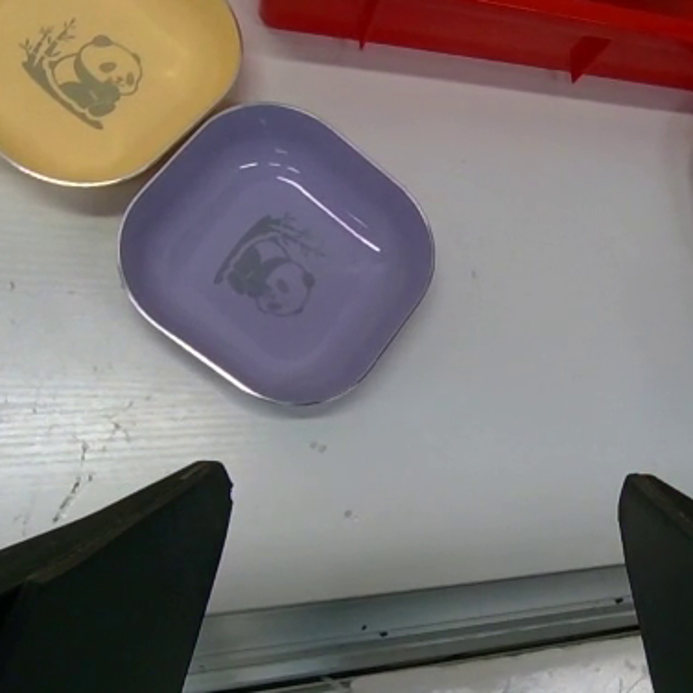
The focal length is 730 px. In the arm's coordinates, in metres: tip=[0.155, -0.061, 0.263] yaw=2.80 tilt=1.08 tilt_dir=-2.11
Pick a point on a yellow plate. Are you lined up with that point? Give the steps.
Yellow plate: pixel (78, 61)
Going straight down, the gripper lands at: (274, 503)
Gap right in the image ~ -0.116 m
Gap up in the image ~ 0.230 m
Image right, in the arm's axes = (cos(yaw), sin(yaw)) = (cos(2.80), sin(2.80)) = (-0.942, 0.335)
Image up, in the arm's axes = (-sin(yaw), cos(yaw)) = (-0.335, -0.942)
Move = gap right * image right + gap up * image up = -0.116 * (-0.942, 0.335) + 0.230 * (-0.335, -0.942) = (0.032, -0.256) m
Target = tip + move = (0.155, -0.061) + (0.032, -0.256) = (0.187, -0.317) m
Distance to move = sqrt(0.032**2 + (-0.256)**2) = 0.258 m
Lined up (within 0.02 m)? 0.258 >= 0.02, so no
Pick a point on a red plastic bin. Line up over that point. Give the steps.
Red plastic bin: pixel (546, 15)
Going straight down, the gripper lands at: (274, 503)
Gap right in the image ~ 0.126 m
Gap up in the image ~ 0.271 m
Image right, in the arm's axes = (cos(yaw), sin(yaw)) = (cos(2.80), sin(2.80)) = (-0.942, 0.335)
Image up, in the arm's axes = (-sin(yaw), cos(yaw)) = (-0.335, -0.942)
Move = gap right * image right + gap up * image up = 0.126 * (-0.942, 0.335) + 0.271 * (-0.335, -0.942) = (-0.209, -0.213) m
Target = tip + move = (0.155, -0.061) + (-0.209, -0.213) = (-0.054, -0.274) m
Distance to move = sqrt((-0.209)**2 + (-0.213)**2) = 0.298 m
Lined up before moving (within 0.02 m)? 0.298 >= 0.02, so no
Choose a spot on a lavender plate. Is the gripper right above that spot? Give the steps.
Lavender plate: pixel (275, 251)
Going straight down, the gripper lands at: (274, 503)
Gap right in the image ~ -0.007 m
Gap up in the image ~ 0.139 m
Image right, in the arm's axes = (cos(yaw), sin(yaw)) = (cos(2.80), sin(2.80)) = (-0.942, 0.335)
Image up, in the arm's axes = (-sin(yaw), cos(yaw)) = (-0.335, -0.942)
Move = gap right * image right + gap up * image up = -0.007 * (-0.942, 0.335) + 0.139 * (-0.335, -0.942) = (-0.040, -0.133) m
Target = tip + move = (0.155, -0.061) + (-0.040, -0.133) = (0.115, -0.194) m
Distance to move = sqrt((-0.040)**2 + (-0.133)**2) = 0.139 m
Lined up (within 0.02 m)? 0.139 >= 0.02, so no
